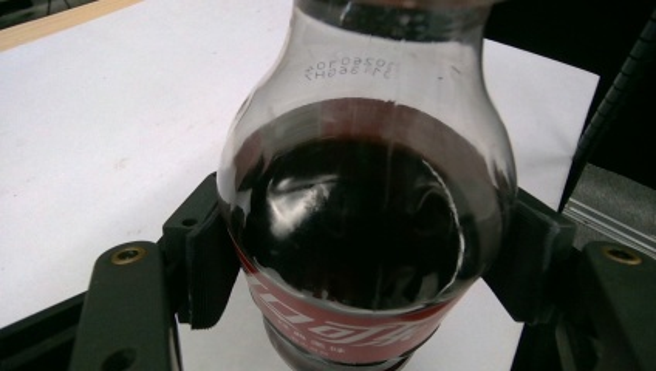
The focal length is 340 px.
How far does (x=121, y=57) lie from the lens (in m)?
0.329

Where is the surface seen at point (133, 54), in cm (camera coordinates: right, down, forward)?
(-19.3, -13.1, 33.4)

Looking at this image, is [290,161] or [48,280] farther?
[48,280]

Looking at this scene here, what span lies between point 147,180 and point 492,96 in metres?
0.309

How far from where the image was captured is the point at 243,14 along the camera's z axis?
40.2 centimetres

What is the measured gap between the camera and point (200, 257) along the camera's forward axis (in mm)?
75

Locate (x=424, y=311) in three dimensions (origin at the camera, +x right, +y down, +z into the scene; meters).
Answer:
(0.021, 0.027, 0.071)

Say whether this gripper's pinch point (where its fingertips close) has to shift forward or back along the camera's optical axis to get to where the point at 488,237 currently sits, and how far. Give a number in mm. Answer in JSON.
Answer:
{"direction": "back", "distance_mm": 41}

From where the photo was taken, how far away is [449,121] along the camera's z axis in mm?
65

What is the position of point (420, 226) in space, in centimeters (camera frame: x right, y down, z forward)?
(1.8, 0.8, 6.5)

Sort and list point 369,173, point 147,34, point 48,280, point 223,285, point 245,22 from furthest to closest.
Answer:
1. point 245,22
2. point 147,34
3. point 48,280
4. point 223,285
5. point 369,173

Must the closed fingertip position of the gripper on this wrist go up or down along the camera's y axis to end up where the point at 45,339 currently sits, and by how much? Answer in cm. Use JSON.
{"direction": "down", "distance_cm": 2.3}

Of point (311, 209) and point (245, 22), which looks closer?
point (311, 209)

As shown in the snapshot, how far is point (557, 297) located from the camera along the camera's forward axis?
76 millimetres

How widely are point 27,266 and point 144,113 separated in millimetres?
140

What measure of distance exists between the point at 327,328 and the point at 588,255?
0.185 ft

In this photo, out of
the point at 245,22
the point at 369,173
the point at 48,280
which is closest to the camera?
the point at 369,173

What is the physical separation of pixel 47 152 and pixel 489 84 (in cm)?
38.7

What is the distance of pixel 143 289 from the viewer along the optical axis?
61mm

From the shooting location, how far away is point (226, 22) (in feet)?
1.274

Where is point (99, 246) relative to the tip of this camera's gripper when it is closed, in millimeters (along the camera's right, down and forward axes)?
(-147, 30, 87)

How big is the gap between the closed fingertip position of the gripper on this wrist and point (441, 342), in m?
0.112

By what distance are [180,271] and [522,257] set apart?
8.1 centimetres

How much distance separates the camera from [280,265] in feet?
0.222

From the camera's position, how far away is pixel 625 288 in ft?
0.191

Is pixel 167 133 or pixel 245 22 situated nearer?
pixel 167 133

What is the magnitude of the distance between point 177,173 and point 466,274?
0.219 m
